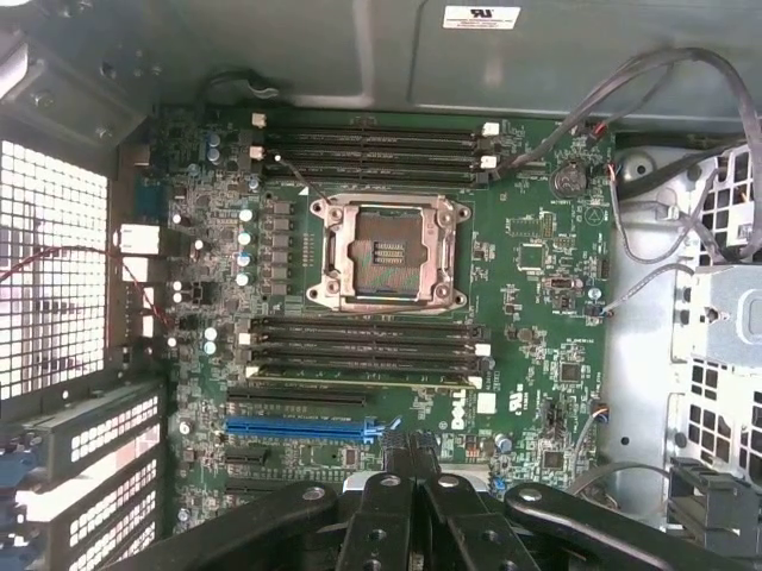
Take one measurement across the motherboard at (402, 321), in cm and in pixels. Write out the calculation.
True span ≈ 27.8 cm
Opposite edges: (171, 319), (602, 323)
Apparent span = √((602 − 171)² + (323 − 319)²) = 431 px
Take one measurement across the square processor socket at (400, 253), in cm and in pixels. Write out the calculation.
True span ≈ 8.4 cm
Opposite edges: (323, 251), (454, 256)
Apparent span = √((454 − 323)² + (256 − 251)²) = 131 px
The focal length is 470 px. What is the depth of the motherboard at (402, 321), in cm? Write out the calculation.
Distance from the camera = focal length × true span / apparent span = 470 × 27.8 / 431 = 30.3 cm
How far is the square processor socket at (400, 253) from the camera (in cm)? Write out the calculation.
Distance from the camera = focal length × true span / apparent span = 470 × 8.4 / 131 = 30.1 cm
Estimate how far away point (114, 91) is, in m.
0.226
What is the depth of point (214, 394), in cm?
30.9
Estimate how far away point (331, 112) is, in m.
0.303
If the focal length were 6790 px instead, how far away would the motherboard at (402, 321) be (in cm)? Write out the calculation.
Distance from the camera = focal length × true span / apparent span = 6790 × 27.8 / 431 = 438.0 cm
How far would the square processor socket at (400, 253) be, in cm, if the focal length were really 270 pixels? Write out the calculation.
Distance from the camera = focal length × true span / apparent span = 270 × 8.4 / 131 = 17.3 cm
